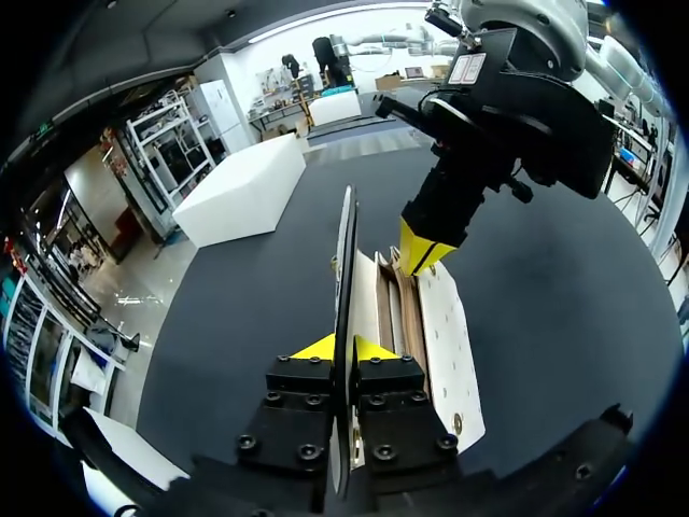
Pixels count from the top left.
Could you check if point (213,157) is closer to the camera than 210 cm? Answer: No.
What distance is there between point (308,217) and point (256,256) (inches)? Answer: 6.3 in.
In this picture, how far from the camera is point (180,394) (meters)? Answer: 0.287 m.
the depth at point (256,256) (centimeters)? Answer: 50.5 cm.
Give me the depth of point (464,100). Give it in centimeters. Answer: 8.9 cm.
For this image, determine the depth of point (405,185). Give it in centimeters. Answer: 54.7 cm.
